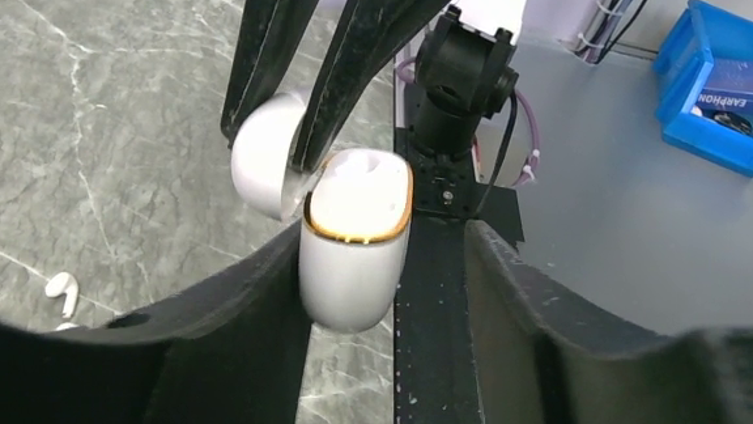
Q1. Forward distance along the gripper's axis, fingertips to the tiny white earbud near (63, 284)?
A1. 7.6 cm

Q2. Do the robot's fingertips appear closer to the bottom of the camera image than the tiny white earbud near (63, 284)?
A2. no

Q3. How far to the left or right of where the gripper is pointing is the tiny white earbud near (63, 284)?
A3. 23.6 cm to the left

